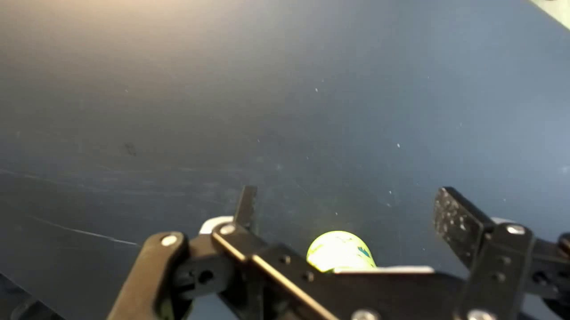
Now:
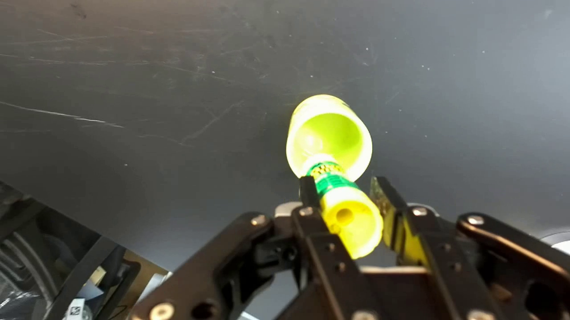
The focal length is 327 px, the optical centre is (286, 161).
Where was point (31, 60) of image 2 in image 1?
[81, 188]
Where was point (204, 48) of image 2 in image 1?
[237, 184]
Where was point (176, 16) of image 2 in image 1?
[215, 157]
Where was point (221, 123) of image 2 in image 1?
hidden
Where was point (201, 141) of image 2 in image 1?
hidden
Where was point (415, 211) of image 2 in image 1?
on the gripper
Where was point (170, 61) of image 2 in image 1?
[205, 194]
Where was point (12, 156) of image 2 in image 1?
[46, 271]
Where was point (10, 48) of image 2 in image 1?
[64, 177]
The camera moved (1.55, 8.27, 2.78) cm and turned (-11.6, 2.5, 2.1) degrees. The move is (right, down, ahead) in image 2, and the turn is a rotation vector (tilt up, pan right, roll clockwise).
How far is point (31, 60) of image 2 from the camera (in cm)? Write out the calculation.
Same point in image 1: (81, 188)
Lens distortion: small
Without the rotation = (81, 188) rotated by (11.6, -2.5, -2.1) degrees = (60, 129)
Shift in y = 129 − 60 = 69 px
Pixels from centre = 129 − 161 = -32 px
Depth = (focal length × move down − pixels from centre × move ahead) / shift = (327 × 8.27 − (-32) × 2.78) / 69 = (2704.29 − (-88.96)) / 69 = 2793.25 / 69 = 40.5 cm
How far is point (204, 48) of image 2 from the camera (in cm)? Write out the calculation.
Same point in image 1: (237, 184)
Lens distortion: small
Without the rotation = (237, 184) rotated by (11.6, -2.5, -2.1) degrees = (222, 120)
Shift in y = 120 − 48 = 72 px
Pixels from centre = 120 − 161 = -41 px
Depth = (focal length × move down − pixels from centre × move ahead) / shift = (327 × 8.27 − (-41) × 2.78) / 72 = (2704.29 − (-113.98)) / 72 = 2818.27 / 72 = 39.1 cm
